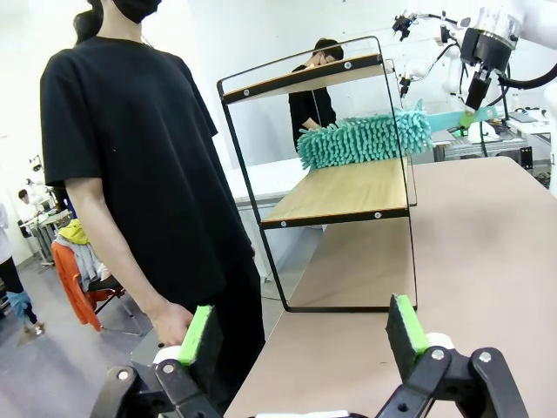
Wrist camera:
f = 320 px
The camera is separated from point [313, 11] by 3153 mm.
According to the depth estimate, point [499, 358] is 78 mm from the camera.
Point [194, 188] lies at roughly 658 mm from the camera.
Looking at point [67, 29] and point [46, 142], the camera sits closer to point [46, 142].
